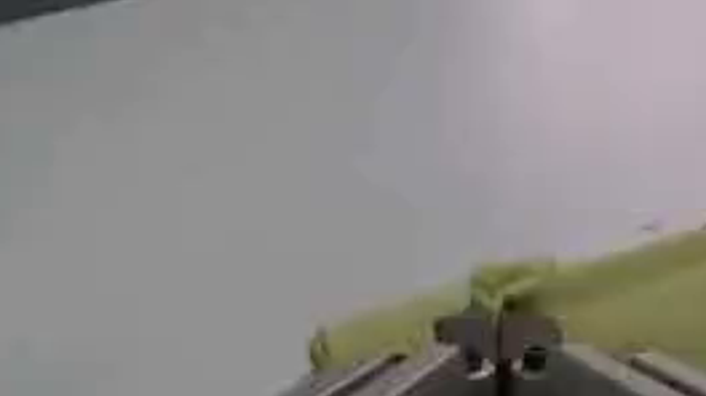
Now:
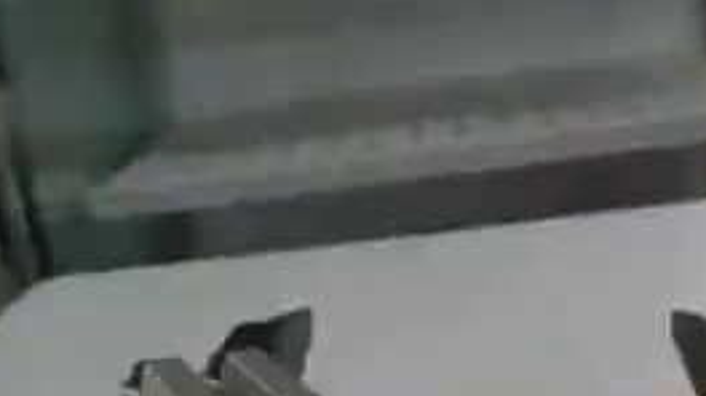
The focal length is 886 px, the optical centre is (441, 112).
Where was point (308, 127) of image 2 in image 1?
out of view
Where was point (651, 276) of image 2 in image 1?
[447, 2]
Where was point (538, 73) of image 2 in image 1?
out of view
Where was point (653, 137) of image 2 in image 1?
out of view
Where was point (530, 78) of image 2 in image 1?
out of view
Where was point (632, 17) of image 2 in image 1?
out of view
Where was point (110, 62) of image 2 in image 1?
out of view
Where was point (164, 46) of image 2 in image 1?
out of view
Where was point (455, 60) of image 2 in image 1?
out of view
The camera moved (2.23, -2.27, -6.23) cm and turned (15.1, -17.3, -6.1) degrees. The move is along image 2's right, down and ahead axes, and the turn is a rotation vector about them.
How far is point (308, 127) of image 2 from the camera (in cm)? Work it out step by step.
In image 1: out of view, so can't triangulate
Estimated depth ≈ 128.3 cm
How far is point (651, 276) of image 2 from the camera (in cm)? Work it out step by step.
In image 1: (447, 2)
Lens distortion: small
Corrected for the turn = (447, 2) rotated by (-15.1, 17.3, 6.1) degrees = (725, 255)
Parallax in x = 725 − 651 = 74 px
Pixels from centre = 725 − 441 = 284 px
Depth = (focal length × move right − pixels from centre × move ahead) / parallax = (886 × 2.23 − 284 × (-6.23)) / 74 = (1975.78 − (-1769.32)) / 74 = 3745.1 / 74 = 50.6 cm
